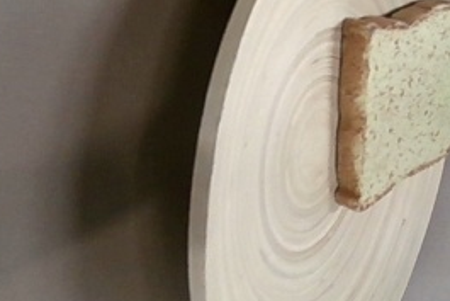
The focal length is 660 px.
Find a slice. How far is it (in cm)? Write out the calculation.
Pixel: (415, 63)
Endpoints: (412, 174), (418, 3)
Size in the image = sqrt((418 - 412)^2 + (174 - 3)^2) = 171 px
True size ≈ 11.1 cm
Distance from the camera = focal length * true size / size in the image = 660 * 11.1 / 171 = 42.8 cm
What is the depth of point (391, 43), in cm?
37.1
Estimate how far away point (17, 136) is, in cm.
21.3
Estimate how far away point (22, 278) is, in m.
0.225
